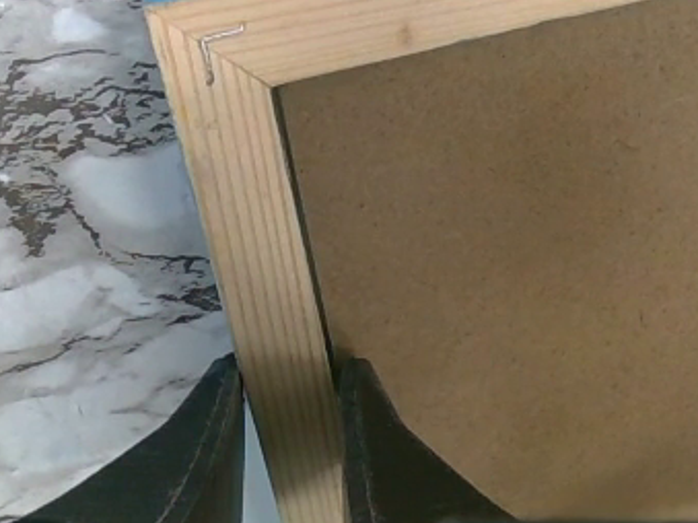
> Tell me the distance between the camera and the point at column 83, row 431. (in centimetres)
15.3 cm.
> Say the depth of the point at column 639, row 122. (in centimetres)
14.3 cm.
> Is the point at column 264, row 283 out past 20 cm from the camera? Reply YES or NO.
NO.
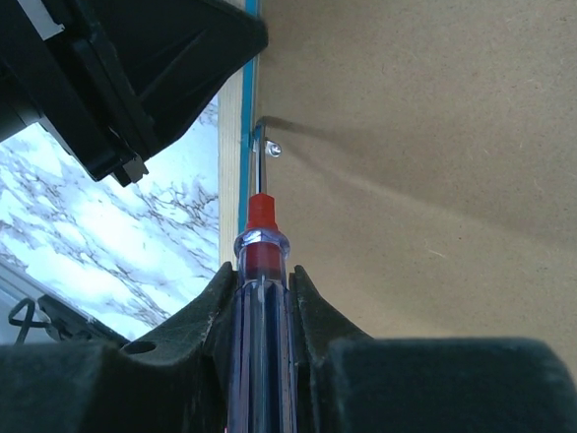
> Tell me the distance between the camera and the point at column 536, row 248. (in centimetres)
16.5 cm.
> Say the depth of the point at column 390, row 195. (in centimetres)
18.7 cm.
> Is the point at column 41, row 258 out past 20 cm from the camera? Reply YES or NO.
YES.
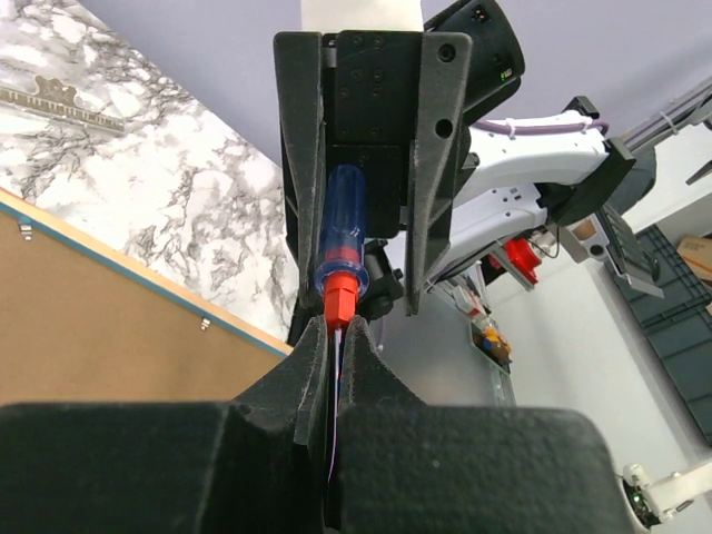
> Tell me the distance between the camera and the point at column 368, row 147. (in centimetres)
21.3 cm.
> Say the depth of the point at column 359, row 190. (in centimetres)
20.0 cm.
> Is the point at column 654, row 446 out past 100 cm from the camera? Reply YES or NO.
YES.
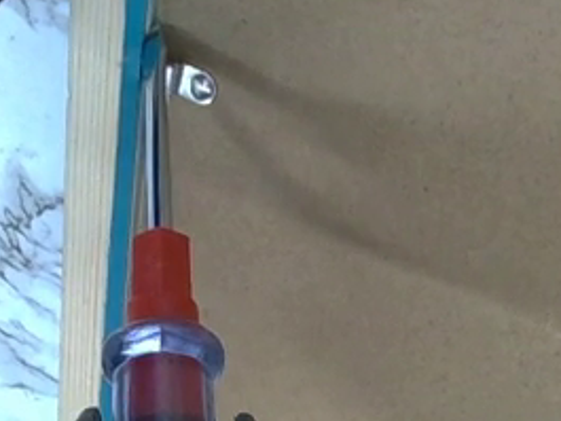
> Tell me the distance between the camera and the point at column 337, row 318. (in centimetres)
19.7 cm.
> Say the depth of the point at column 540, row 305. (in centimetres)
17.5 cm.
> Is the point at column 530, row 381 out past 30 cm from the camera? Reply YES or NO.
NO.
